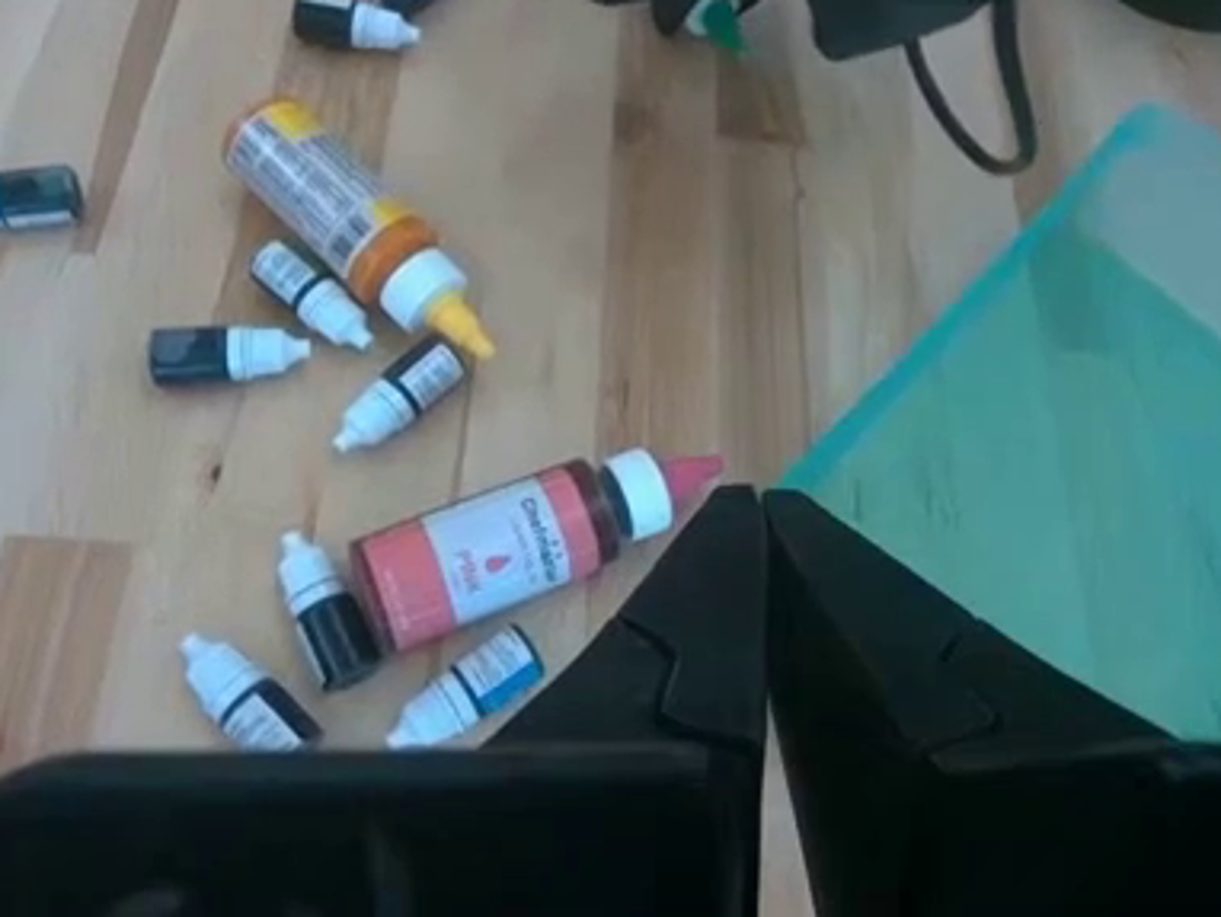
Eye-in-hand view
the pink-capped red bottle seen at (532, 535) aperture needed: 1.3 inches
the orange bottle seen at (289, 161) ↔ the white cap seen at (637, 471) distance: 6.2 inches
the orange bottle seen at (289, 161) width across: 1.2 inches
the orange bottle seen at (289, 161) camera distance: 13.8 inches
